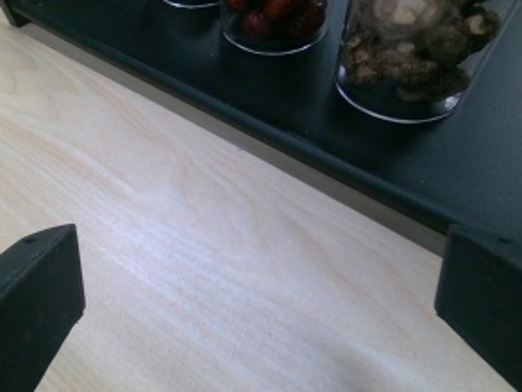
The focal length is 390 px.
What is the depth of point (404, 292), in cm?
14.7
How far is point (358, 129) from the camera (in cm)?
18.3
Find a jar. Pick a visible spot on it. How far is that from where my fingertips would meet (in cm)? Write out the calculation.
Where the fingertips would meet: pixel (255, 237), depth: about 11.2 cm
Jar: pixel (274, 27), depth: about 20.8 cm
Forward = object depth - fingertip depth = 20.8 - 11.2 = 9.6 cm
Right of the fingertips: about 1.8 cm
Down from the fingertips: about -10.7 cm
Straight-line distance = sqrt(forward^2 + right^2 + down^2) = sqrt(9.6^2 + 1.8^2 + (-10.7)^2) = 14.5 cm
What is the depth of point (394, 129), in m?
0.182
